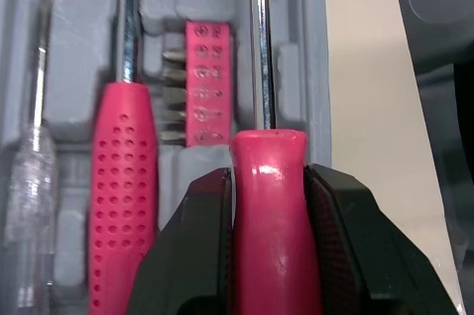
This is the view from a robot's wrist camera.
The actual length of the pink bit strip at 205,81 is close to 0.046 m.
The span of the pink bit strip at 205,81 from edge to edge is 0.017 m.
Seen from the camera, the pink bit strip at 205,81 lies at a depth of 0.136 m.
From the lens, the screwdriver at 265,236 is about 0.083 m away.
